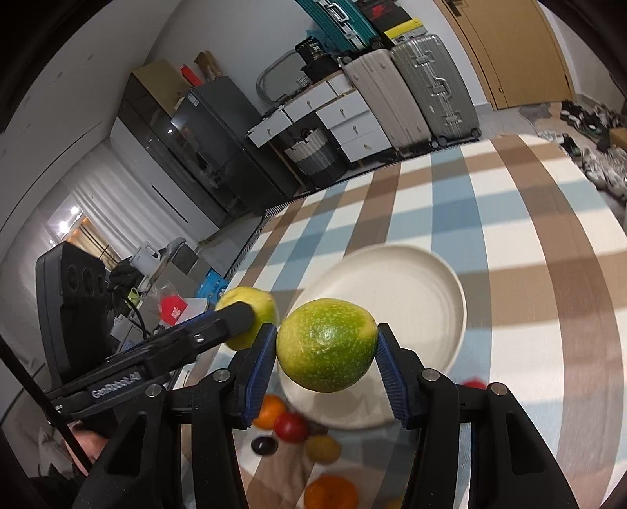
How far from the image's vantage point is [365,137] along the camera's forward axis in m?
1.502

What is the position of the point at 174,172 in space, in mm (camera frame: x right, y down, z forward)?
(-1847, -1215, 2336)

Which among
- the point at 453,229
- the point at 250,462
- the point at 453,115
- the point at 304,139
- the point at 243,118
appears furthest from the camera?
the point at 243,118

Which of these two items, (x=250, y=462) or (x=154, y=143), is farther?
(x=154, y=143)

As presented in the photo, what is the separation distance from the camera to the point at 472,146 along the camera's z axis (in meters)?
0.351

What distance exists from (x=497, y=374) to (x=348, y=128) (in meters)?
1.725

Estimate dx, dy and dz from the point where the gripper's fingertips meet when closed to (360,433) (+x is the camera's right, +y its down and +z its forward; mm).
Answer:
(29, 103, 43)

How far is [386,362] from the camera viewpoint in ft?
0.303

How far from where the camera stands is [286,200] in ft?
7.179

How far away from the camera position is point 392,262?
271mm

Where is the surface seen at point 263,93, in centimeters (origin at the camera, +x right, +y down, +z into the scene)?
(-57.7, -167.2, 175.2)

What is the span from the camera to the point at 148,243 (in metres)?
1.349

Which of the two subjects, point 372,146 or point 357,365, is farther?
point 372,146

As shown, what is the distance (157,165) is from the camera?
7.493 feet

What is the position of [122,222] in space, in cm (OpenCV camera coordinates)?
(-283.6, -68.3, 242.1)

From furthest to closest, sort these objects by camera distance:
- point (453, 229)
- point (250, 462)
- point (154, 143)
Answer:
point (154, 143) → point (453, 229) → point (250, 462)

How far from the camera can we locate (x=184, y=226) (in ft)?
10.294

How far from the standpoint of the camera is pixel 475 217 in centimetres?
25.2

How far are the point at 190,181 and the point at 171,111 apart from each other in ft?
3.113

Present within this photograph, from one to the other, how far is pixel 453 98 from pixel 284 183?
1629mm

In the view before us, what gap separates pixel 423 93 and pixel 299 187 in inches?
57.07

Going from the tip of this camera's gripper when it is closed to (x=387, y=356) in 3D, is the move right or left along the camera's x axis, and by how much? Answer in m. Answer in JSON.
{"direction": "right", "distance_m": 0.024}

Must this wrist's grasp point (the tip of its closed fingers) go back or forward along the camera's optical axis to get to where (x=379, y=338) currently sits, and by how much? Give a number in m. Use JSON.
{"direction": "back", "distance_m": 0.020}

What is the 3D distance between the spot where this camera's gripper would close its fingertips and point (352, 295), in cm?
15.7

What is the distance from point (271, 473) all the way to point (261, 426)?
57 millimetres

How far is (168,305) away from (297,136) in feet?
6.111

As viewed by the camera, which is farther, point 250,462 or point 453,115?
point 453,115
